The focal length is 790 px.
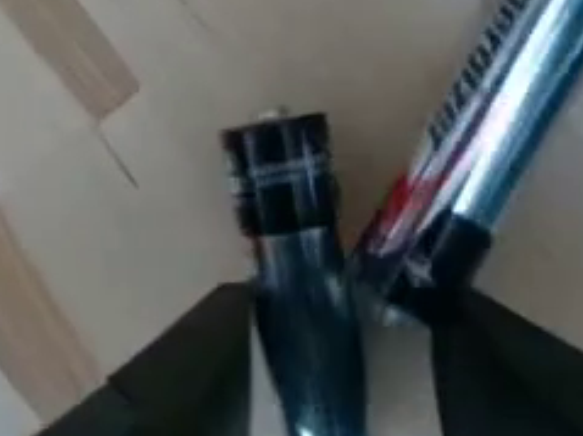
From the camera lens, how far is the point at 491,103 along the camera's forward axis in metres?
0.098

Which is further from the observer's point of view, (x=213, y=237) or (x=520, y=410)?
(x=213, y=237)

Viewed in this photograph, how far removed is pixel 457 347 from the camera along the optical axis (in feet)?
0.315

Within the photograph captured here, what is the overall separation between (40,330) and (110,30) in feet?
0.149

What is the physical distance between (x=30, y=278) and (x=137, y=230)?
0.018 m

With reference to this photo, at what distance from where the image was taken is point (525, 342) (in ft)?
0.282

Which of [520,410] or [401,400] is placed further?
[401,400]

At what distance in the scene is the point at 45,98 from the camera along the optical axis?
11.2 cm

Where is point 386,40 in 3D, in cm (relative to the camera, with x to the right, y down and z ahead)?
(1.3, -2.4, 10.7)

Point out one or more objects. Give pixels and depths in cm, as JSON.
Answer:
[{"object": "dark battery", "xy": [296, 291], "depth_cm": 10.1}]

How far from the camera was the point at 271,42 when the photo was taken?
108mm

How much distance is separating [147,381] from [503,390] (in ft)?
0.118

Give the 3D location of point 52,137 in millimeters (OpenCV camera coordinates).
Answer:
(-35, -12, 113)

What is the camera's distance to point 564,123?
0.107 m

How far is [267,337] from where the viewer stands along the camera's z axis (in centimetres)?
10.4

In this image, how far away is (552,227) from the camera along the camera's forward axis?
0.359 ft
